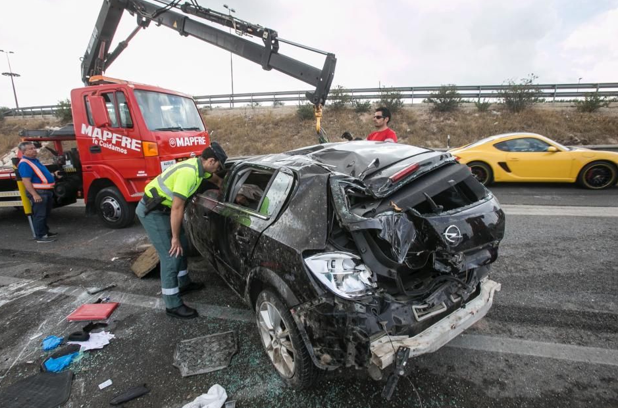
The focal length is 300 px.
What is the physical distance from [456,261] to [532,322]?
4.15 ft

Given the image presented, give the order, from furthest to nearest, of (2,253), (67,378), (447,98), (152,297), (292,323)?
(447,98) > (2,253) > (152,297) > (67,378) > (292,323)

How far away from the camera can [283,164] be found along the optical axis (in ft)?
8.10

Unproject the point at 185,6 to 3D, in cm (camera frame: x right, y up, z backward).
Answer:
(-241, 384, -590)

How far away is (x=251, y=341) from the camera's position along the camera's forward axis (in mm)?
2483

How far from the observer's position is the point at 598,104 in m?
14.1

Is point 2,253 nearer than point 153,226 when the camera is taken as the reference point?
No

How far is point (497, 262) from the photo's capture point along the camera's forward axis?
11.7 feet

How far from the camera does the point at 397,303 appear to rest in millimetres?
1794

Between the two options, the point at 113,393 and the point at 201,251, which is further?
the point at 201,251

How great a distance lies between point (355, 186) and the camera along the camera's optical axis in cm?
201

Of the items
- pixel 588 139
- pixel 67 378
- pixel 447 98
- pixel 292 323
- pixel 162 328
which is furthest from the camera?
pixel 447 98

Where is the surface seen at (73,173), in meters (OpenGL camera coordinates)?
(-4.66, 0.61, -5.97)

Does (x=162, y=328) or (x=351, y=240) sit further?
(x=162, y=328)

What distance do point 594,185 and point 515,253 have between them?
456 cm

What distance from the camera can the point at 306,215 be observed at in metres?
1.95

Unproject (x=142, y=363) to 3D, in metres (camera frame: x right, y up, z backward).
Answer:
(-1.27, -1.22, -2.31)

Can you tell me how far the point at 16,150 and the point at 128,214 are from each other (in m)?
17.3

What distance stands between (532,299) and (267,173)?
2.69 meters

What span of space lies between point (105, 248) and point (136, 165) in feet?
4.58

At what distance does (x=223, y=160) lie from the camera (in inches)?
111

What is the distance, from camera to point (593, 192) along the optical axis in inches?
251

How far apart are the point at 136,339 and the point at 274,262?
1609 mm
